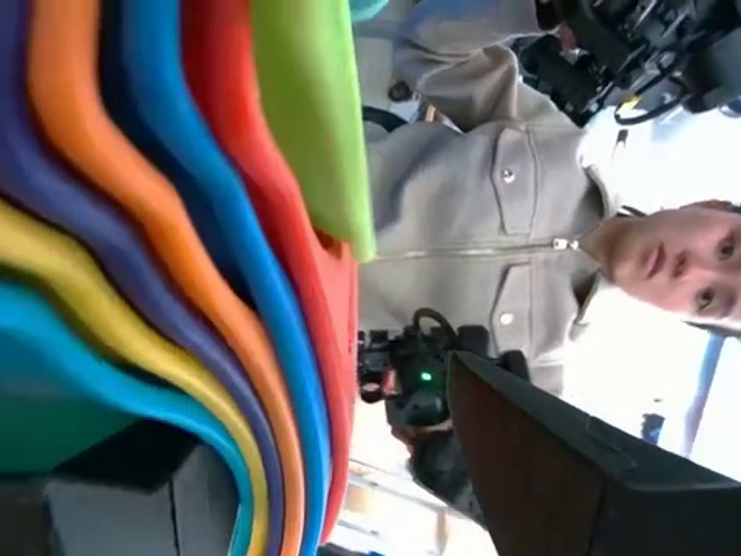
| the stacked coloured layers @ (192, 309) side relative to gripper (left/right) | left |
